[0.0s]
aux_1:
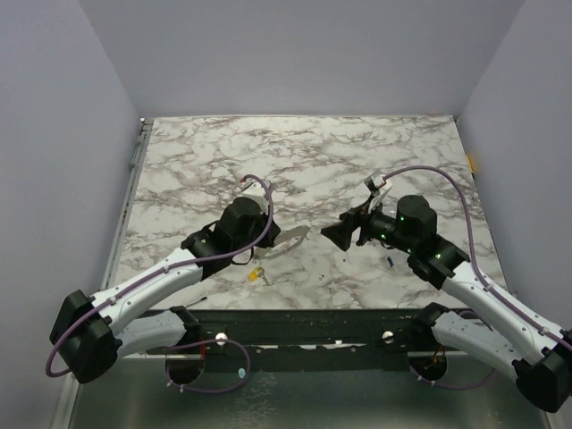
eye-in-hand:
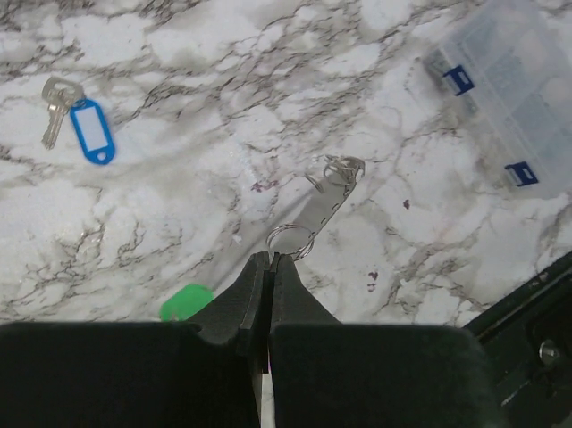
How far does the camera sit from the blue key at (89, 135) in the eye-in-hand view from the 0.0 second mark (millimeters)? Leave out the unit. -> 254
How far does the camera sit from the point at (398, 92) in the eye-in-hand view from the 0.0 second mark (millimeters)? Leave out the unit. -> 356
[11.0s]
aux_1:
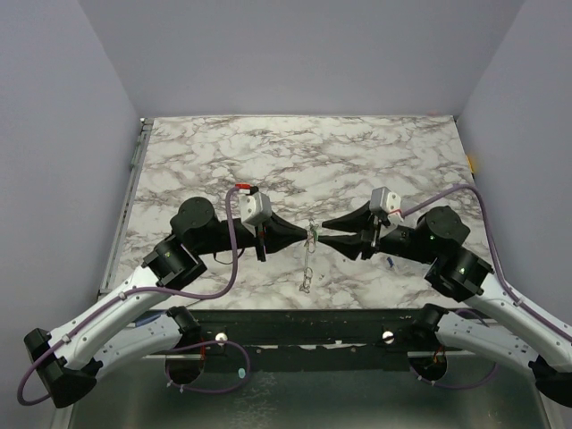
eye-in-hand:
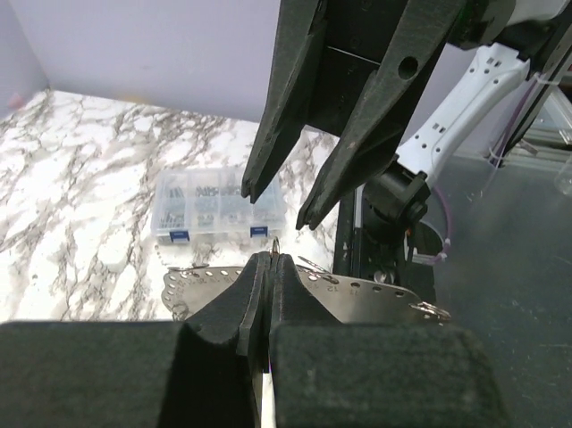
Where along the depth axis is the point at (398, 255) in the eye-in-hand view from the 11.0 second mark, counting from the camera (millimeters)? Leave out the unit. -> 560
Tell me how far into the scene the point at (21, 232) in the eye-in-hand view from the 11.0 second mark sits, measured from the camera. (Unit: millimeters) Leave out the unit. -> 539
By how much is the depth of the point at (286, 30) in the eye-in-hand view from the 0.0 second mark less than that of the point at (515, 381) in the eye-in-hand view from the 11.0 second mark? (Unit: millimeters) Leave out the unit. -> 127
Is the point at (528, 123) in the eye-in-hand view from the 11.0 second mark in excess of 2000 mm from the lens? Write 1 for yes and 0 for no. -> 0
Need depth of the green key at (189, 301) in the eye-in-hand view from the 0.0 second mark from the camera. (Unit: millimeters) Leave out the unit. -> 269
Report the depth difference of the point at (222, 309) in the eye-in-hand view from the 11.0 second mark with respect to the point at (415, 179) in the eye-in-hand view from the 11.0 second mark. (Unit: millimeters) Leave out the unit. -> -376
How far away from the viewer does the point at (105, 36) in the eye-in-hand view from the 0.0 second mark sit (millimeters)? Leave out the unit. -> 268
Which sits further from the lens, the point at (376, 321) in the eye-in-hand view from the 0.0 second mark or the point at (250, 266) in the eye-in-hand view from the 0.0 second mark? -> point at (376, 321) in the eye-in-hand view from the 0.0 second mark
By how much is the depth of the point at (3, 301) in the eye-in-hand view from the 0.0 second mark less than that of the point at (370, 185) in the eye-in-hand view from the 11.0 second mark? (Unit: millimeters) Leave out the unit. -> 263
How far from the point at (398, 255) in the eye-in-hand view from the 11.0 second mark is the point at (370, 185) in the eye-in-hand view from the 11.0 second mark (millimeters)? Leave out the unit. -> 139
